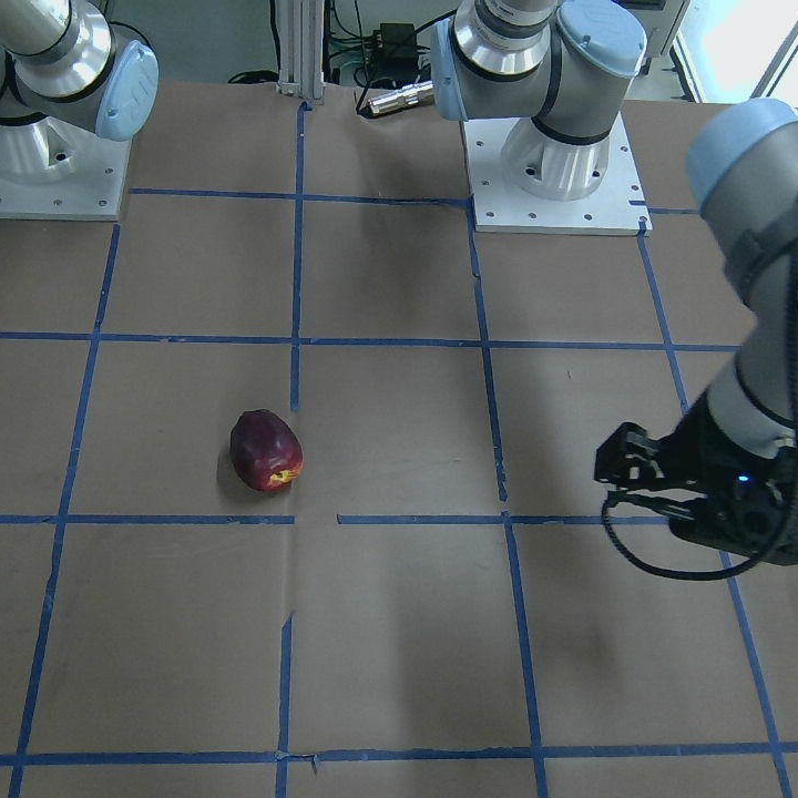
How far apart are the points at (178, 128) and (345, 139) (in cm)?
24.9
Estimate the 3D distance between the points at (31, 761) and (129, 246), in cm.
62.9
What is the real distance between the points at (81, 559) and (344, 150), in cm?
69.1
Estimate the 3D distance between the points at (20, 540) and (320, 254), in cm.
51.3
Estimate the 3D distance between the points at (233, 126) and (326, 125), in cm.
13.9
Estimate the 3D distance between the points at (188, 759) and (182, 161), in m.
0.794
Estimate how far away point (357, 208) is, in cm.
108.8
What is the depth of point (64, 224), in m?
1.042
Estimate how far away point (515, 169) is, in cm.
109.7
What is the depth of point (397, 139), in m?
1.148
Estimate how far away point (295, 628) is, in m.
0.795
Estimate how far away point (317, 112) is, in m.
1.176
